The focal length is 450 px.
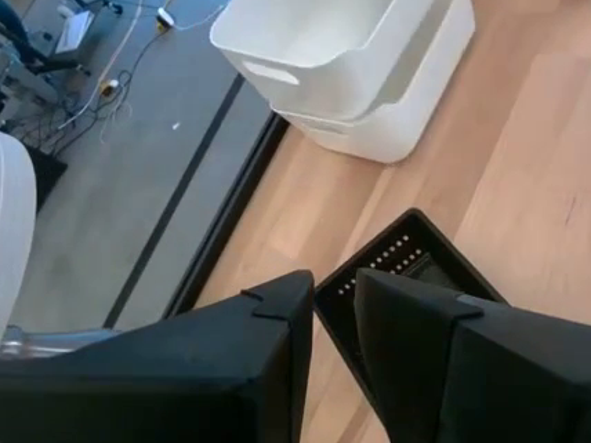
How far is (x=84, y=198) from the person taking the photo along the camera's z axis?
2.24 metres

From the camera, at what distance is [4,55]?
7.853ft

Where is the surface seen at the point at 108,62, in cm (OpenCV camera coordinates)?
(-113.1, -95.9, 266.6)

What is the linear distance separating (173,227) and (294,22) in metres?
1.47

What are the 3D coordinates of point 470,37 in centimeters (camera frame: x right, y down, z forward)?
(17.1, -18.0, 43.7)

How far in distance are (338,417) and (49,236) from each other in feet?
7.58

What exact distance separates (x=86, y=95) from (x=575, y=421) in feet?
9.88

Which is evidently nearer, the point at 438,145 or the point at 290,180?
the point at 438,145

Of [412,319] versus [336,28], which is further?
[336,28]

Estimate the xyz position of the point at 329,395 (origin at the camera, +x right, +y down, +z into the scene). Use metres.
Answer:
(0.029, 0.153, 0.393)

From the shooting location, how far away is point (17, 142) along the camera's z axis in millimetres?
260

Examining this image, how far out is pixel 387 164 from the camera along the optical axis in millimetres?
448

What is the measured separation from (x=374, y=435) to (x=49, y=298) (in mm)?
2113

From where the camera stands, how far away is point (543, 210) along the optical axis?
1.173 ft

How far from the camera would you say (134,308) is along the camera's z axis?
1.75m

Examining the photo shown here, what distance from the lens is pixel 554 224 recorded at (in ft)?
1.15

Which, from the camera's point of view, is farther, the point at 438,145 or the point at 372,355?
the point at 438,145

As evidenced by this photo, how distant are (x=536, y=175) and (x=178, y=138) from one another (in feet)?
6.03

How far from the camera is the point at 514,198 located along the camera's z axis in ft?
1.22

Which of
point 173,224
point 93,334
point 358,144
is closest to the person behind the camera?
point 93,334

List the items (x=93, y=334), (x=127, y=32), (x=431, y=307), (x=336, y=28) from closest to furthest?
(x=431, y=307) < (x=93, y=334) < (x=336, y=28) < (x=127, y=32)

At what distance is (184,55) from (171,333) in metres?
2.42

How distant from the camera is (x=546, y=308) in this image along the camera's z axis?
0.33 m
